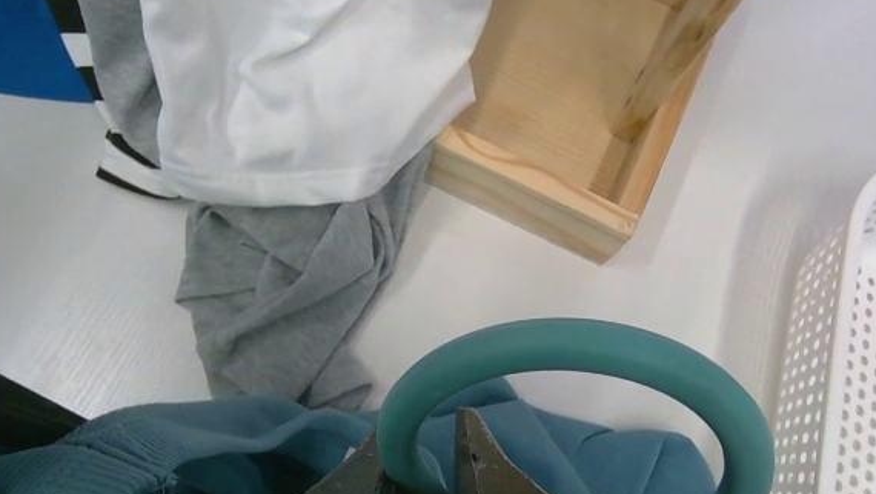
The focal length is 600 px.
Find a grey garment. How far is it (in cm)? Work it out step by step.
Pixel: (280, 280)
Edges: (186, 251), (382, 280)
Apparent size = √((382 − 186)² + (280 − 251)²) = 198 px
Actual size ≈ 12.3 cm
Depth = focal length × actual size ÷ apparent size = 600 × 12.3 ÷ 198 = 37.3 cm
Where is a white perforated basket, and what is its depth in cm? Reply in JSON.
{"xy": [856, 430], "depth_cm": 40.6}
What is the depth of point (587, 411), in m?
0.388
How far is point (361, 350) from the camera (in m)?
0.381
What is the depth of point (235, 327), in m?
0.339
